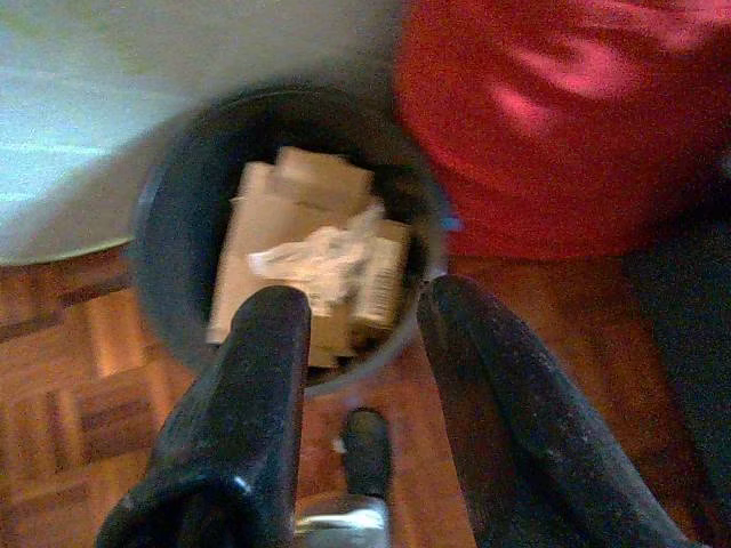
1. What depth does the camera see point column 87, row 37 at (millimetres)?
It's roughly 349 millimetres from the lens.
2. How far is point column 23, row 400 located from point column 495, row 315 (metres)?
Best guess: 0.802 metres.
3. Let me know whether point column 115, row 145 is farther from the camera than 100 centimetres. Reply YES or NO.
NO
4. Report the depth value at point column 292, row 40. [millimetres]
It's roughly 398 millimetres from the lens.
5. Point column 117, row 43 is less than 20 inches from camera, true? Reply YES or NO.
YES
